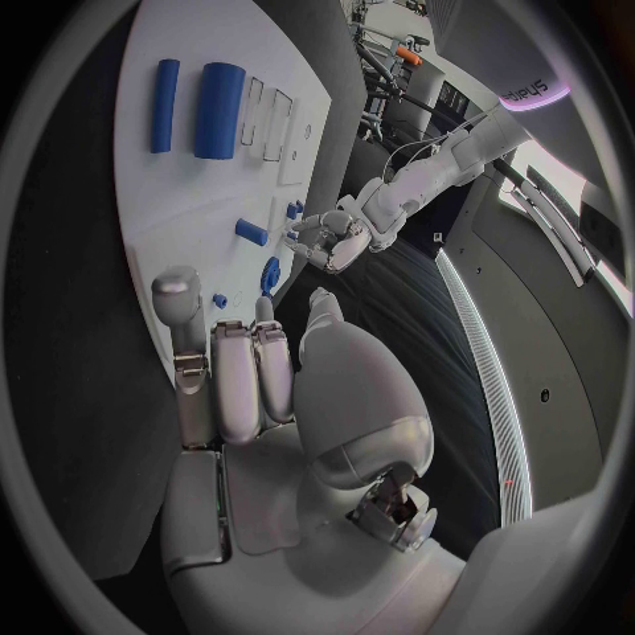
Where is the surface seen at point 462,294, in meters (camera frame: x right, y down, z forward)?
(2.129, -0.262, 1.999)

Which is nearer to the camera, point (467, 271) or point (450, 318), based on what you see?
point (450, 318)

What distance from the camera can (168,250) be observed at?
106 mm

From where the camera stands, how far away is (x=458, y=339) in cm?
153.7

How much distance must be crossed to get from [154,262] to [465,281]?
123.96 inches

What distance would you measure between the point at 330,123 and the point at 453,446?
4.451ft

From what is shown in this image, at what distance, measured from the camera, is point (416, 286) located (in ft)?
5.888

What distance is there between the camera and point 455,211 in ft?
8.220

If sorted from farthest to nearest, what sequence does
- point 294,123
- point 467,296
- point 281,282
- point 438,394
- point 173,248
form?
point 467,296
point 438,394
point 281,282
point 294,123
point 173,248

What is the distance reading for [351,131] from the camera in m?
0.512

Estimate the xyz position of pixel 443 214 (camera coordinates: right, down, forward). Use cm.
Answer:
(250.1, -156.2, 263.8)

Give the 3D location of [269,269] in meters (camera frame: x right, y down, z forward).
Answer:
(-0.078, -0.070, 0.315)

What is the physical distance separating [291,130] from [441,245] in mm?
3926

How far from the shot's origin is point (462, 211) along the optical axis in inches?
94.52

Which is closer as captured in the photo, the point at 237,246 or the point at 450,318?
the point at 237,246

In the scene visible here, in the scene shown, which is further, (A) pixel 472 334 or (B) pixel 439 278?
(B) pixel 439 278

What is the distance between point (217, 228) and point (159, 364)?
0.431 feet

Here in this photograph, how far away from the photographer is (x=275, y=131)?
0.542 feet

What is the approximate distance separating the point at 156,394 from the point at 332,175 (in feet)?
2.142

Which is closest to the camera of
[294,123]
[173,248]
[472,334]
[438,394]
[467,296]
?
[173,248]

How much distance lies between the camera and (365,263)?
1.565m

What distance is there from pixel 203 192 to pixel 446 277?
3397 millimetres

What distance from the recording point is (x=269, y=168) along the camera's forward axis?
201 millimetres
